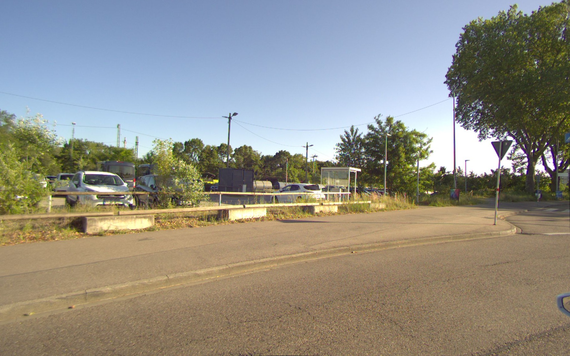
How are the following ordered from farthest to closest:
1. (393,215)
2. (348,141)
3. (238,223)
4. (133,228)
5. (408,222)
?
(348,141) > (393,215) > (408,222) > (238,223) > (133,228)

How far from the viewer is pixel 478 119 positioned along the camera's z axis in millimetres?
43043

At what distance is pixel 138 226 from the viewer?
7.74 metres

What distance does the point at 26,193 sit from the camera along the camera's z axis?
822 cm

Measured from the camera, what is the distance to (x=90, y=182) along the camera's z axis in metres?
10.6

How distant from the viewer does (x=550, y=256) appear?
626 centimetres

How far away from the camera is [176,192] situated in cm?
1099

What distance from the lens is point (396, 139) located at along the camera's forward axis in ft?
75.3

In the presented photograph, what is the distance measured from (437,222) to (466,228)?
3.76 ft

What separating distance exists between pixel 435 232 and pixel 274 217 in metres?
5.08

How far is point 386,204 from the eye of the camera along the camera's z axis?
16159 mm

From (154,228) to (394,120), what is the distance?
67.7 ft

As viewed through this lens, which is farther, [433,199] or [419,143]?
[419,143]

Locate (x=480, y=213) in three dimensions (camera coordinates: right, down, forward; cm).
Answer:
(937, 157, 1419)

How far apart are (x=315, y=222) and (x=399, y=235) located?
2.79 metres

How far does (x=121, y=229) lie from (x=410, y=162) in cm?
2039

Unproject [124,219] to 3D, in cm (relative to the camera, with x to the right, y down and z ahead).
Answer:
(-434, 102, 779)

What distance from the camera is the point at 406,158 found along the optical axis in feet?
83.7

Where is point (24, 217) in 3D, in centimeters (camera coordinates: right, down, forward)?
(-662, 91, 737)

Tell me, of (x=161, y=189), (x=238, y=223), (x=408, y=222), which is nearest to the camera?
(x=238, y=223)

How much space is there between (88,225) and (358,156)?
1947 centimetres

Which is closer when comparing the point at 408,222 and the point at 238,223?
the point at 238,223

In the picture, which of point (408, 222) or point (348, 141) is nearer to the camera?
point (408, 222)
